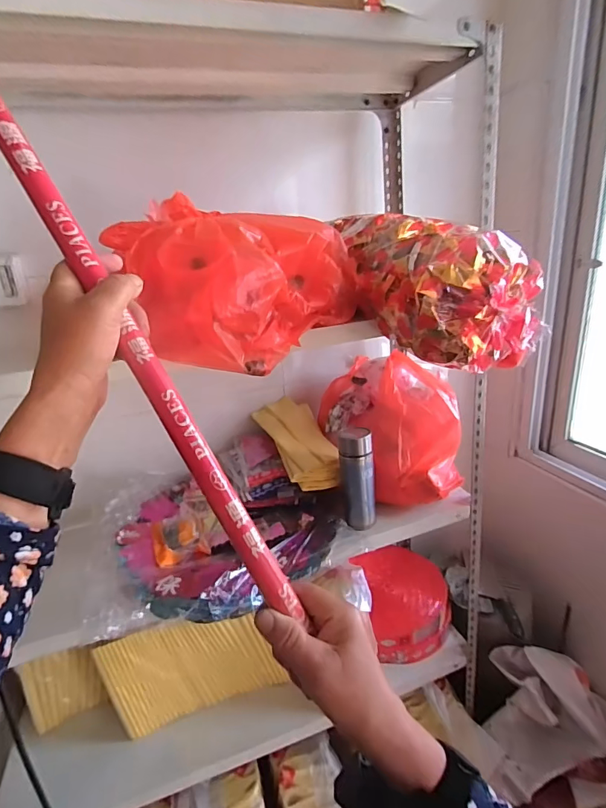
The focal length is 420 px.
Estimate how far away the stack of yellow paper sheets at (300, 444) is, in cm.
93.9
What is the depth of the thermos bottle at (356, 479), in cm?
83.6
